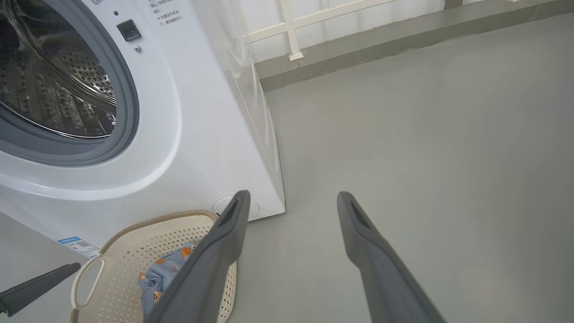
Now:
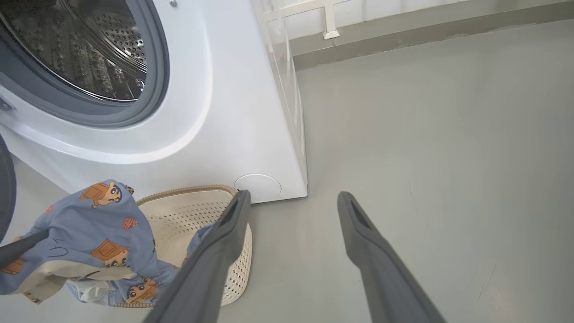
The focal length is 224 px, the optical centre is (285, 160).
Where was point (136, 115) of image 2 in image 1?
[109, 151]
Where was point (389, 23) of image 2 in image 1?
[348, 42]
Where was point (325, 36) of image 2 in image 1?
[290, 57]
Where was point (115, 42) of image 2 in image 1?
[83, 78]
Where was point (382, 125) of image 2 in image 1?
[349, 137]
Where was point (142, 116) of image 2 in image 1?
[116, 151]
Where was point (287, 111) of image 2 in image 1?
[256, 134]
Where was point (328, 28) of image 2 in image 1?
[292, 50]
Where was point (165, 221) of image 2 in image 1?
[146, 253]
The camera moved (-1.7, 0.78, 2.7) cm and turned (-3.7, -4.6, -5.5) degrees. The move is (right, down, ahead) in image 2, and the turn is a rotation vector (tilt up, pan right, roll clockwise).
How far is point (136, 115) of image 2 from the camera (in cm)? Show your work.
In image 1: (109, 151)
Lens distortion: small
With the camera's turn undone = (109, 151) rotated by (3.7, 4.6, 5.5) degrees = (138, 122)
Shift in y = 122 - 115 = 7 px, too small to triangulate
Estimated depth ≈ 39.0 cm
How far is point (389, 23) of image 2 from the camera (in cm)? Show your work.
In image 1: (348, 42)
Lens distortion: small
With the camera's turn undone = (348, 42) rotated by (3.7, 4.6, 5.5) degrees = (383, 27)
Shift in x = 383 - 389 = -6 px, too small to triangulate
Estimated depth ≈ 96.7 cm
